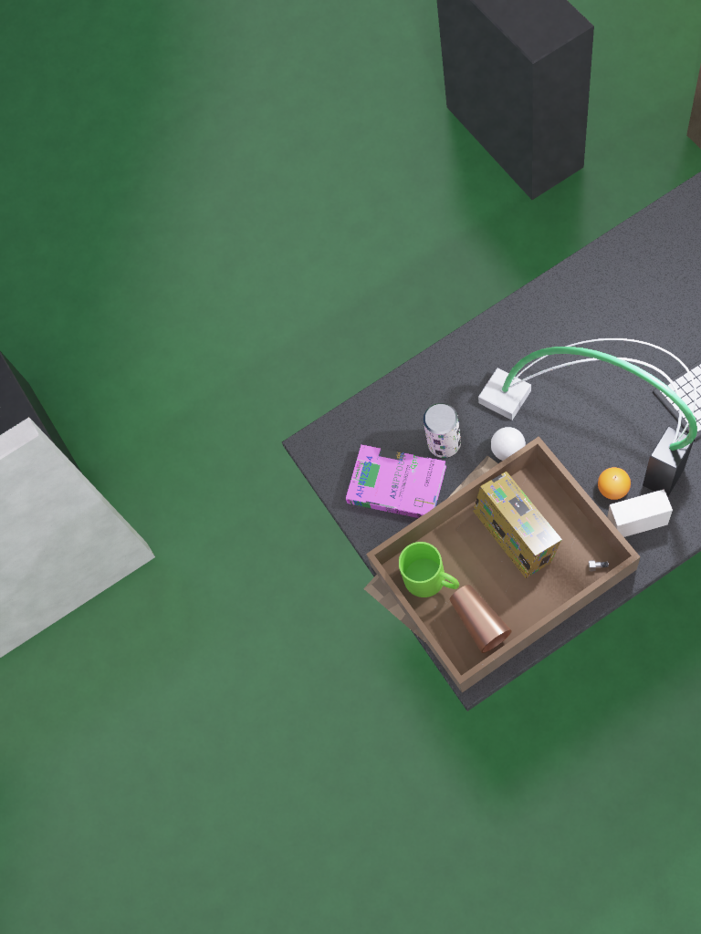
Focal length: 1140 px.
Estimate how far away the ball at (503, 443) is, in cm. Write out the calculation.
Actual size ≈ 6.5 cm
Edges: (492, 451), (520, 432)
Apparent size = √((520 − 492)² + (451 − 432)²) = 34 px
Depth = focal length × actual size / apparent size = 1140 × 6.5 / 34 = 217.9 cm
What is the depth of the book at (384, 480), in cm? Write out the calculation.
Actual size ≈ 17.4 cm
Edges: (353, 474), (439, 491)
Apparent size = √((439 − 353)² + (491 − 474)²) = 88 px
Depth = focal length × actual size / apparent size = 1140 × 17.4 / 88 = 225.4 cm
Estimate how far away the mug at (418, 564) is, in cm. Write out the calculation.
Actual size ≈ 10.2 cm
Edges: (407, 547), (437, 592)
Apparent size = √((437 − 407)² + (592 − 547)²) = 54 px
Depth = focal length × actual size / apparent size = 1140 × 10.2 / 54 = 215.3 cm
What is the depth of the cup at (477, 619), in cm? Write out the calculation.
Actual size ≈ 12.8 cm
Edges: (454, 593), (499, 644)
Apparent size = √((499 − 454)² + (644 − 593)²) = 68 px
Depth = focal length × actual size / apparent size = 1140 × 12.8 / 68 = 214.6 cm
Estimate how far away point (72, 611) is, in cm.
323.2
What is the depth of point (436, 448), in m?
2.227
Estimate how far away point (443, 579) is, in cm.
214.4
